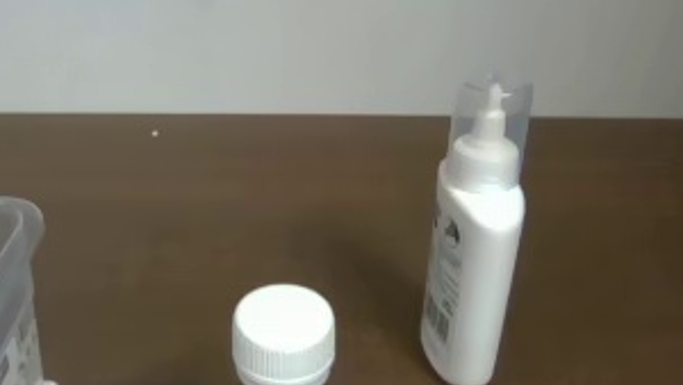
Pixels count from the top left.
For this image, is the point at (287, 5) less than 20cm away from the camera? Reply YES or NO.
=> NO
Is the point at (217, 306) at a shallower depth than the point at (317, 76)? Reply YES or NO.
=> YES
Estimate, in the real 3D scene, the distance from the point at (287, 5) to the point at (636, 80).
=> Roughly 28.5cm in a straight line.
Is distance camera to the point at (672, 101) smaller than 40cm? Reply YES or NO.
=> NO
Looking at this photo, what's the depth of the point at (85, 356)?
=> The point at (85, 356) sits about 35.4cm away.
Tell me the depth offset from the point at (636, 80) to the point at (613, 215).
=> -12.6cm, approximately.
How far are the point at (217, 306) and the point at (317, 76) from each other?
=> Looks like 27.1cm.
